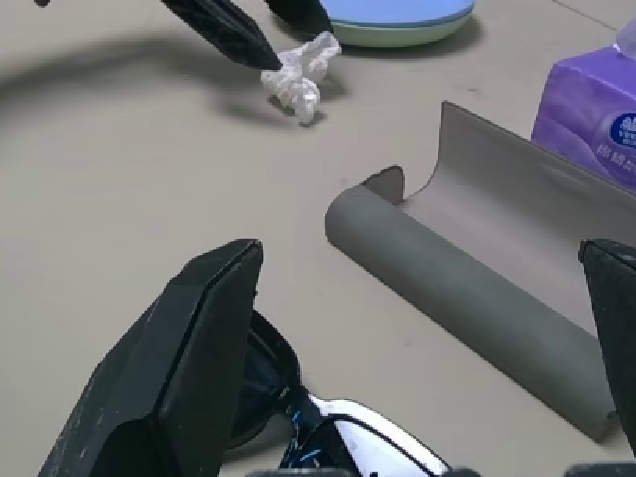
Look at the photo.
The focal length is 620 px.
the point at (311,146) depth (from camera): 0.376 metres
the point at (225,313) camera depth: 0.108 metres
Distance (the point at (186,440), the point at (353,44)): 0.449 metres
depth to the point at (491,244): 0.306 metres
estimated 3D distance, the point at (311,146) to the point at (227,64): 0.127 metres
